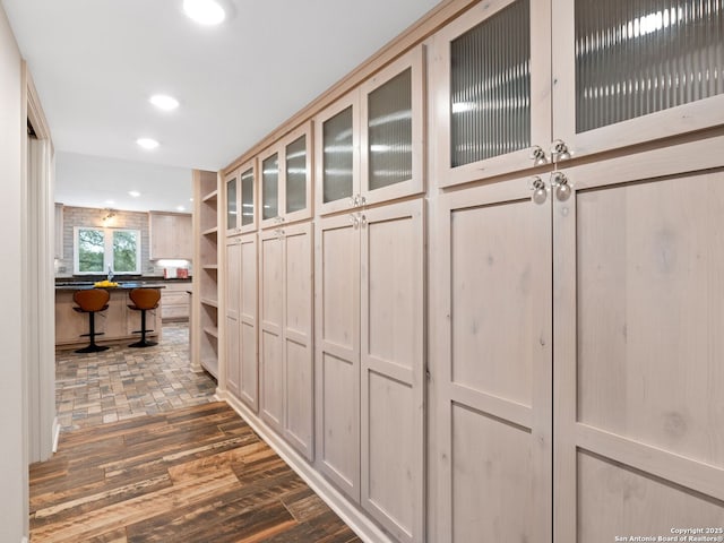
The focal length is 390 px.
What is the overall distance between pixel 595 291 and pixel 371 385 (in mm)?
1106

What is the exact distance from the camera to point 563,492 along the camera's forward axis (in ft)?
3.53

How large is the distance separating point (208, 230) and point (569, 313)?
4.09 meters

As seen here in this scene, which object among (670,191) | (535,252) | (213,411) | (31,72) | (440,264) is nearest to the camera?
(670,191)

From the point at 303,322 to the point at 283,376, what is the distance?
0.50 metres

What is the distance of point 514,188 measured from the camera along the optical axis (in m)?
1.20

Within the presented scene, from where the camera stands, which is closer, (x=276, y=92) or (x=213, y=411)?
(x=276, y=92)

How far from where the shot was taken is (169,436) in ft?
9.70

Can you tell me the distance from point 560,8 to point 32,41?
6.69 feet

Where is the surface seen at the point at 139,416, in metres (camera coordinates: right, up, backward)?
(-1.91, -1.25, -3.32)

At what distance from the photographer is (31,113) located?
6.99 ft

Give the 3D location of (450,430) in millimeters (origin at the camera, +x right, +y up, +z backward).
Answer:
(325, -582, -1417)

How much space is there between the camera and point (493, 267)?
4.18 ft

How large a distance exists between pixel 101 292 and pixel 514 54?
6033mm

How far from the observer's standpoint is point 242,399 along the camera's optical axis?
11.1 ft

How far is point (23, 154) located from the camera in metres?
1.73

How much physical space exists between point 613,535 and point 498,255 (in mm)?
803

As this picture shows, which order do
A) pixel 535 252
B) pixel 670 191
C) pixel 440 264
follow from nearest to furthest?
pixel 670 191 < pixel 535 252 < pixel 440 264

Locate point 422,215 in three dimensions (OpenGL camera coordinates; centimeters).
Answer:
(24, 22, -152)

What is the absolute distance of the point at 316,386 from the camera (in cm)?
228

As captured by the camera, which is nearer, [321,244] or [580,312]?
[580,312]

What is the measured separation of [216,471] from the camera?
246 cm
